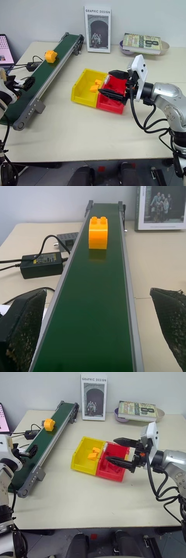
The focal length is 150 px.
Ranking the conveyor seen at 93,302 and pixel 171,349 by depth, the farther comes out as the conveyor seen at 93,302.
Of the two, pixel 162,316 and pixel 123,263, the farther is pixel 123,263.
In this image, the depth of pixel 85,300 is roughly 0.190 m.
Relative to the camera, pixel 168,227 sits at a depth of 0.532 m.
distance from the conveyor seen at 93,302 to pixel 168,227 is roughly 0.476 m
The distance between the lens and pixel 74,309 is 0.179 m.
